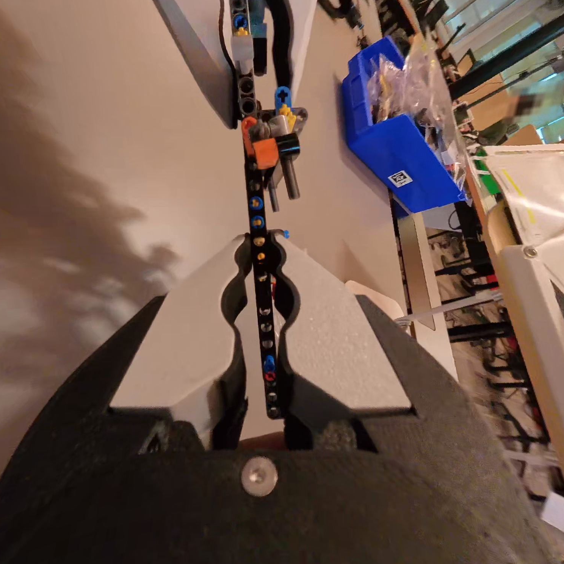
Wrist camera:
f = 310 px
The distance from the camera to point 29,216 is 16 cm.
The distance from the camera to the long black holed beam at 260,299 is 13 cm.
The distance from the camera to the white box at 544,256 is 29 cm.
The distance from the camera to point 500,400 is 370 cm.
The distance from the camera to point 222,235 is 26 cm.
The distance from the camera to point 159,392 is 7 cm.
